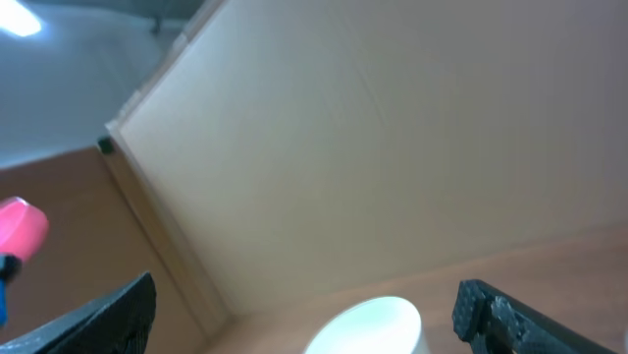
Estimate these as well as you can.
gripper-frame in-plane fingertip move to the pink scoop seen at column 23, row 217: Left 286 mm and down 95 mm.
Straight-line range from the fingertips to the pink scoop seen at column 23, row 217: 358 mm.
